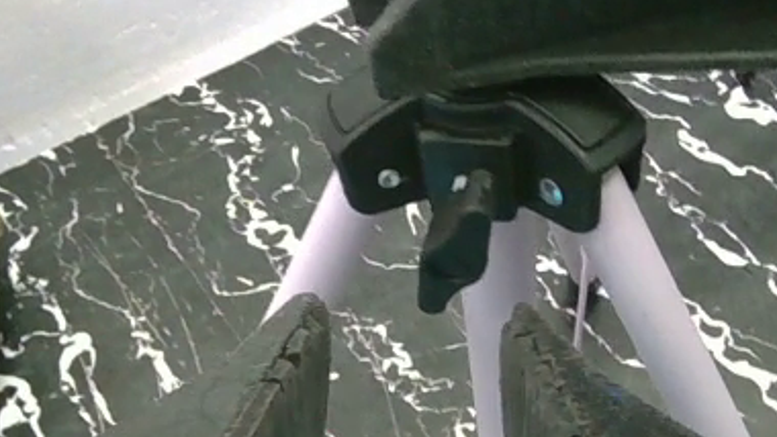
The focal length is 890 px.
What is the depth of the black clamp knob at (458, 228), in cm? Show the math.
True size ≈ 2.4 cm
Edge pixels: (446, 306), (466, 177)
Size in the image = √((466 − 446)² + (306 − 177)²) = 131 px
Depth = focal length × true size ÷ size in the image = 890 × 2.4 ÷ 131 = 16.3 cm
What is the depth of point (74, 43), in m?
0.608
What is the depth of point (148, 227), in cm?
55.1
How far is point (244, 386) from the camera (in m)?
0.102
